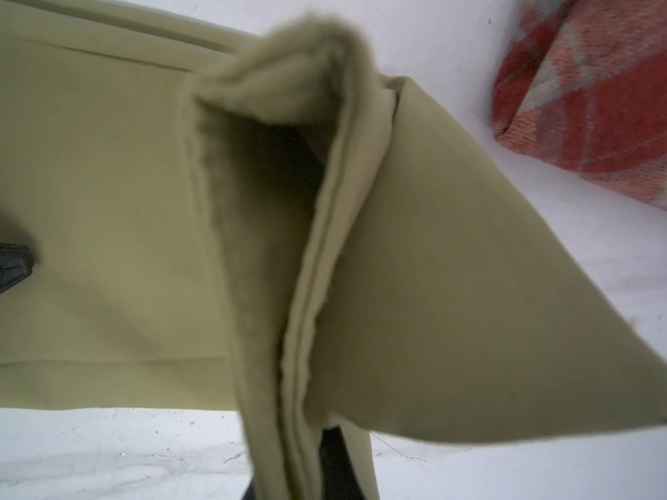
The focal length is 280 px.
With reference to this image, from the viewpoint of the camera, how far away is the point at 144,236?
151 mm

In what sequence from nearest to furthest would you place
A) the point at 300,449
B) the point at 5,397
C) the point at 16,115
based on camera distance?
1. the point at 300,449
2. the point at 16,115
3. the point at 5,397

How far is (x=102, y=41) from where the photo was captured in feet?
0.44

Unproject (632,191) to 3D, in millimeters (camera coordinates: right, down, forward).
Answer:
(179, -33, 189)

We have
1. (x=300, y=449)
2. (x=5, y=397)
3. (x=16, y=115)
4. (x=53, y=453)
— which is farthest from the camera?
(x=53, y=453)

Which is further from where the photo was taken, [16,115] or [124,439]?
[124,439]

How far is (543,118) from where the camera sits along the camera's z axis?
16.2cm

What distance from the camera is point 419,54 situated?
0.570ft

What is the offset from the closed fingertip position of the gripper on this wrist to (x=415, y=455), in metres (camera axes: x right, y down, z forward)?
(0.077, 0.110, 0.148)

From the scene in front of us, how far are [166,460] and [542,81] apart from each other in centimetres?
33.7

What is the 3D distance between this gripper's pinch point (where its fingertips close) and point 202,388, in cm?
13.3

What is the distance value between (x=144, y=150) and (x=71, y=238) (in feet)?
0.21

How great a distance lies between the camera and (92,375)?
0.555 feet

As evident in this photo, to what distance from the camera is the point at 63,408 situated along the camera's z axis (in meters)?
0.18

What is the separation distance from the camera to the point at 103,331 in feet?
0.53

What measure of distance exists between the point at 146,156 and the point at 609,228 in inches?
12.23

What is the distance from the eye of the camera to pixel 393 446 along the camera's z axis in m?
0.24

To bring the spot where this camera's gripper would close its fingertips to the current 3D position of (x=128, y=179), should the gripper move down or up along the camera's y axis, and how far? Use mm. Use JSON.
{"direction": "up", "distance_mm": 87}

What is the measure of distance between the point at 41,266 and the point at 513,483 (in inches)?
15.62

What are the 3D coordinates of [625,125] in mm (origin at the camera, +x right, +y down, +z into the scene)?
(150, -60, 162)

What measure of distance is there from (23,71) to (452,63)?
23.9 centimetres

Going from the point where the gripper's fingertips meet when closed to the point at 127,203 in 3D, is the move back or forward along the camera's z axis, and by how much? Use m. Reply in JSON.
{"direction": "forward", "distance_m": 0.052}

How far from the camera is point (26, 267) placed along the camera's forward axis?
0.461ft

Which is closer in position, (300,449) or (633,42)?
(300,449)

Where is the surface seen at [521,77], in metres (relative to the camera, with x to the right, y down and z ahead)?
(0.105, -0.091, 0.170)

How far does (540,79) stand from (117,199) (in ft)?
0.77
